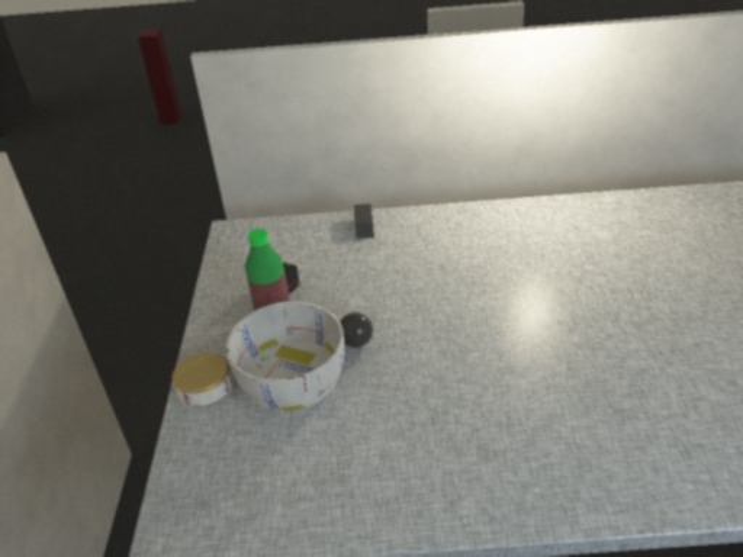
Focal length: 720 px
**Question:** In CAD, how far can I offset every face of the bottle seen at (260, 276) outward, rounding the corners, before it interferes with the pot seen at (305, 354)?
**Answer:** 14 millimeters

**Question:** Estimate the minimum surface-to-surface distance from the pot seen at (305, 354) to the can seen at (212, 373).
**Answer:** 7 millimeters

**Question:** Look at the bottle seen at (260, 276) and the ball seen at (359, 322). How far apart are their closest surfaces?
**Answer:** 90 millimeters

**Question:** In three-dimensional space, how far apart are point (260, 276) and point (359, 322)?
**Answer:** 166 millimeters

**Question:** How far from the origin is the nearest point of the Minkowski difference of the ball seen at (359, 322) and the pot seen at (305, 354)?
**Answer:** 8 millimeters

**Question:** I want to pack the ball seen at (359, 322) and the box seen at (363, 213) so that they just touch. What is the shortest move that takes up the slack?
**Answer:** 265 millimeters

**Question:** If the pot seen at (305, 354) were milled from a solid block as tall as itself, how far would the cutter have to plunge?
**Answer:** 70 millimeters

